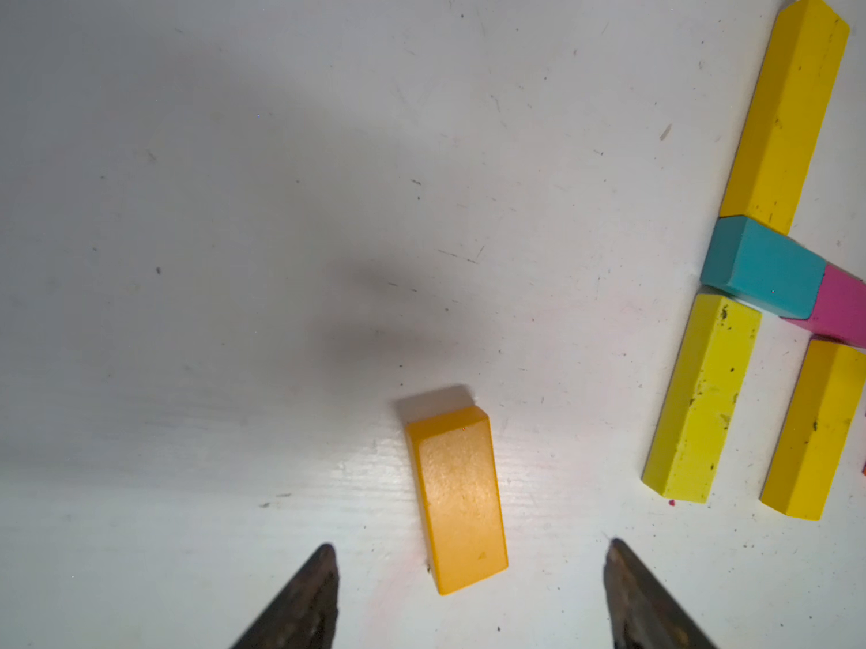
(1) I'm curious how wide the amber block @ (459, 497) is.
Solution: around 29 mm
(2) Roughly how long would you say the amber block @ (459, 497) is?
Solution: around 62 mm
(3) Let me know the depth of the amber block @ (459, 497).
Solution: around 141 mm
